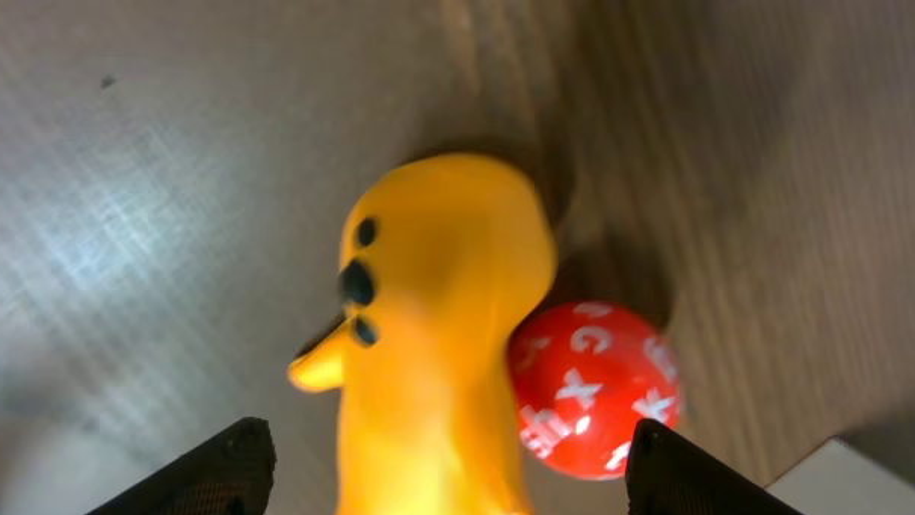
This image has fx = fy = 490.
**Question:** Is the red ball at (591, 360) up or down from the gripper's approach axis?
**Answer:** down

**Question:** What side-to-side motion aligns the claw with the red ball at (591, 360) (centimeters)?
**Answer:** 5.0 centimeters to the right

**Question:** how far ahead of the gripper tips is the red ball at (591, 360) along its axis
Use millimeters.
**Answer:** 62 millimeters

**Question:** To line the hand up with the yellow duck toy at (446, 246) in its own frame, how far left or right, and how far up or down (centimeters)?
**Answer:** 0.2 centimeters to the right and 2.0 centimeters up

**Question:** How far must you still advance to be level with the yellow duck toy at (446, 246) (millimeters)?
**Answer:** 51 millimeters

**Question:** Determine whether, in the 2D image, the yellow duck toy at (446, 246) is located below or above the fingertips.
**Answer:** above

